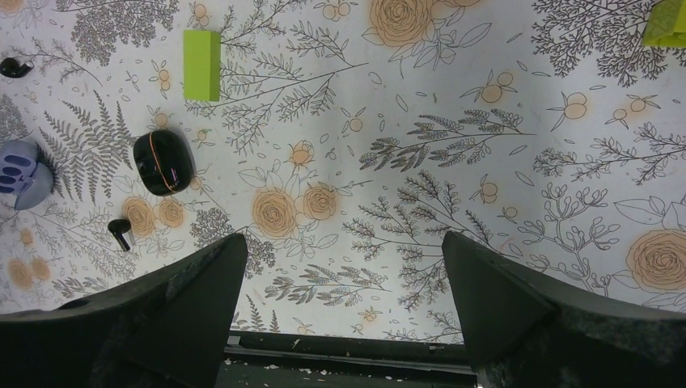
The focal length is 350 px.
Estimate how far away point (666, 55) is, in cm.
18.4
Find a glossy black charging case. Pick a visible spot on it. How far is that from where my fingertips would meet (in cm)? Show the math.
Where the fingertips would meet: at (344, 241), depth ~ 14.9 cm
Glossy black charging case: at (163, 159), depth ~ 27.7 cm
Ahead = object depth - fingertip depth = 27.7 - 14.9 = 12.8 cm
Right of the fingertips ~ -14.5 cm
Down from the fingertips ~ -4.9 cm
Distance = sqrt(ahead**2 + right**2 + down**2) = sqrt(12.8**2 + (-14.5)**2 + (-4.9)**2) = 20.0 cm
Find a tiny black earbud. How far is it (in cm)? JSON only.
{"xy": [120, 225], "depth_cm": 32.6}
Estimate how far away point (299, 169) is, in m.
0.266
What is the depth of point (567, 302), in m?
0.075
